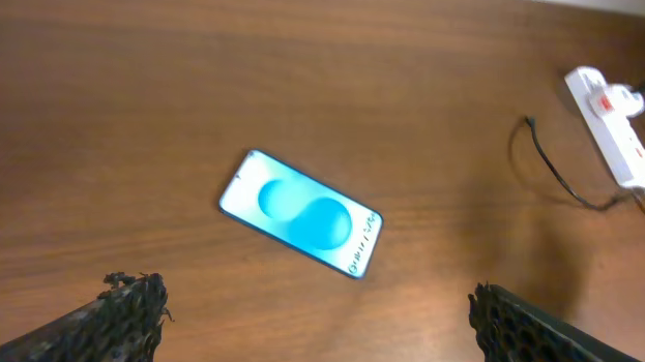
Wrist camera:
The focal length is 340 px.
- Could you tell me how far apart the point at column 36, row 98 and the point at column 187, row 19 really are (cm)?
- Around 18.1 cm.
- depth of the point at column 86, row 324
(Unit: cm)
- I'd say 6.7 cm.
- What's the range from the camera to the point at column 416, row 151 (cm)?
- Estimated at 42.1 cm.
